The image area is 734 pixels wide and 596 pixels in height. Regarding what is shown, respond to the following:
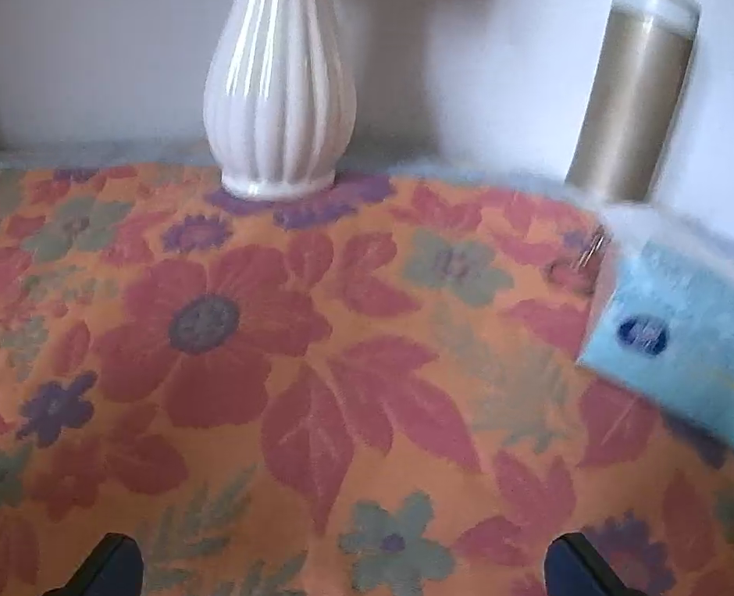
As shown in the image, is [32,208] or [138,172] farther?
[138,172]

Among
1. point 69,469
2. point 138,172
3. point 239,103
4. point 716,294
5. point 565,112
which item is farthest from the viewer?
point 565,112

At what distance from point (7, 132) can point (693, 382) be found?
566 mm

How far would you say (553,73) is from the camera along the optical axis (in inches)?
13.62

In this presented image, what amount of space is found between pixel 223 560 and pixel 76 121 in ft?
1.371

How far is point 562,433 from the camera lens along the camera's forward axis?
0.547ft

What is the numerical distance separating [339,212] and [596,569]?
23.0 cm

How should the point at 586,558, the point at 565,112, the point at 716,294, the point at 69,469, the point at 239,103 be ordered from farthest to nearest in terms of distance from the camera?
the point at 565,112
the point at 239,103
the point at 716,294
the point at 69,469
the point at 586,558

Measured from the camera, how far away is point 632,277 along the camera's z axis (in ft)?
0.547

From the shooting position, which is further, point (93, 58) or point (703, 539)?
point (93, 58)

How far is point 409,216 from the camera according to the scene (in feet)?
0.923

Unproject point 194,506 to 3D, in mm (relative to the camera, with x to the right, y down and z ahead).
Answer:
(-52, 61, 127)

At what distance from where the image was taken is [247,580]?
0.111 meters

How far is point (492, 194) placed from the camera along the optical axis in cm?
32.0

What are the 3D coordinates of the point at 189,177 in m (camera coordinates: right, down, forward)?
(-0.117, -0.086, 0.306)

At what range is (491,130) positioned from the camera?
382 mm

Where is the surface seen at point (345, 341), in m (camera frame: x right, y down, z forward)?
(-0.009, 0.017, 0.192)

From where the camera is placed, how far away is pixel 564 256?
0.271 meters

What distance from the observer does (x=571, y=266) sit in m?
0.264

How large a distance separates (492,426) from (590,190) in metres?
0.273

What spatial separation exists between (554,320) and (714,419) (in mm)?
91

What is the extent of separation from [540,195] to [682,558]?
0.266 metres

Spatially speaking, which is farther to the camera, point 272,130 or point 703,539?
point 272,130
